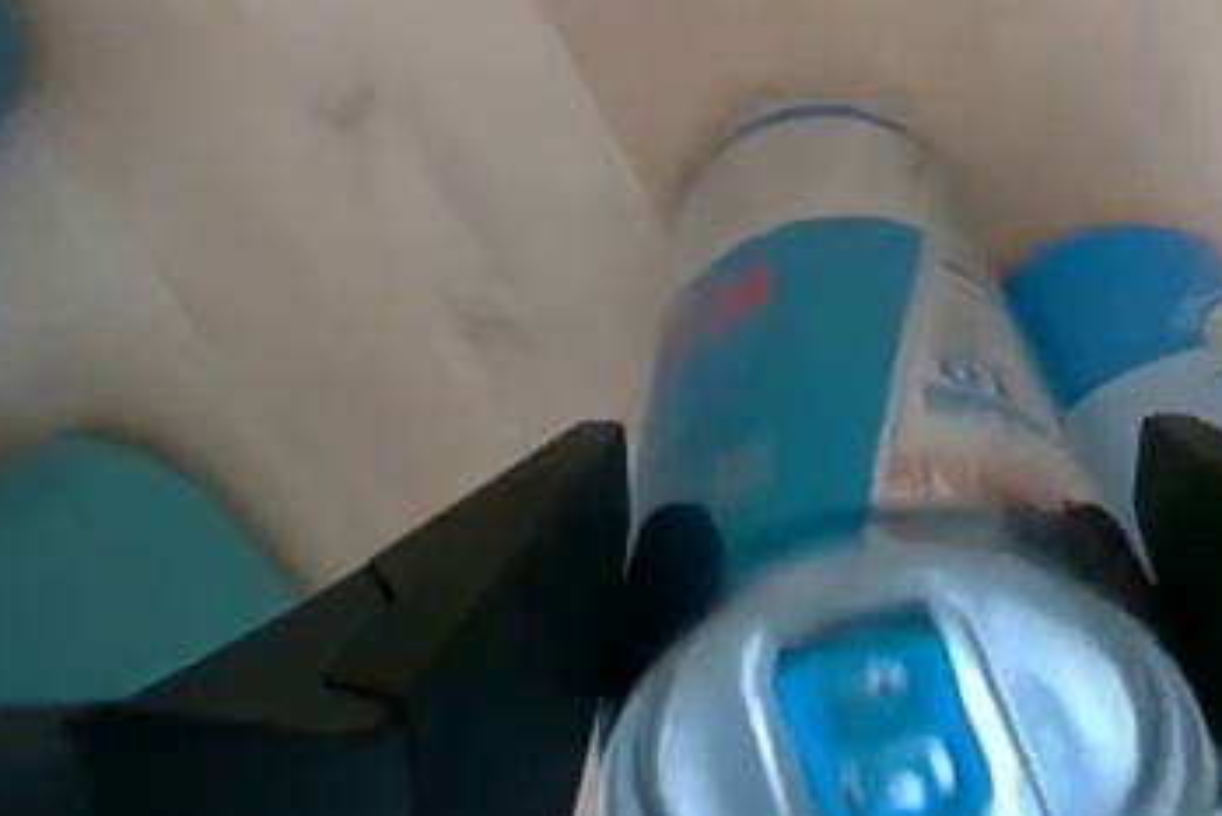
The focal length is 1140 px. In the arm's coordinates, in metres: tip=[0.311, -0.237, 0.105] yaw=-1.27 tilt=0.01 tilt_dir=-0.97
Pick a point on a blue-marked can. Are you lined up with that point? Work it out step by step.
Blue-marked can: pixel (852, 506)
Spot straight below the gripper: (880, 464)
Gap right in the picture: about -0.005 m
Gap up in the picture: about 0.007 m, ignoring height (the point only appears below the landing spot because of the viewpoint)
Picture right, in the arm's axes = (cos(yaw), sin(yaw)) = (cos(-1.27), sin(-1.27)) = (0.296, -0.955)
Picture up, in the arm's axes = (-sin(yaw), cos(yaw)) = (0.955, 0.296)
Move = gap right * picture right + gap up * picture up = -0.005 * (0.296, -0.955) + 0.007 * (0.955, 0.296) = (0.005, 0.007) m
Target = tip + move = (0.311, -0.237) + (0.005, 0.007) = (0.316, -0.230) m
Length of the move = sqrt(0.005^2 + 0.007^2) = 0.009 m
Lined up (within 0.02 m)? 0.009 < 0.02, so yes
